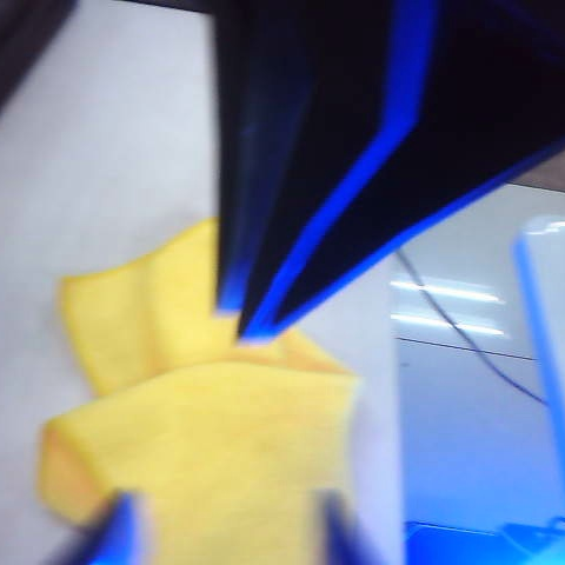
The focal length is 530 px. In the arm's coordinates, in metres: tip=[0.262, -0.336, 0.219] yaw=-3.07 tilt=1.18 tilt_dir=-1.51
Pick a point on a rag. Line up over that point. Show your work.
Rag: at (211, 447)
Where the gripper would land: below the picture
Offset right in the picture ≈ -0.021 m
Offset up in the picture ≈ 0.070 m
Picture right, in the arm's axes = (cos(yaw), sin(yaw)) = (cos(-3.07), sin(-3.07)) = (-0.997, -0.072)
Picture up, in the arm's axes = (-sin(yaw), cos(yaw)) = (0.072, -0.997)
Move = offset right × picture right + offset up × picture up = -0.021 × (-0.997, -0.072) + 0.070 × (0.072, -0.997) = (0.026, -0.068) m
Goal = tip + move = (0.262, -0.336) + (0.026, -0.068) = (0.288, -0.404) m
Distance to move = √(0.026² + (-0.068)²) = 0.073 m
Already lined up (within 0.02 m)? 0.073 ≥ 0.02, so no
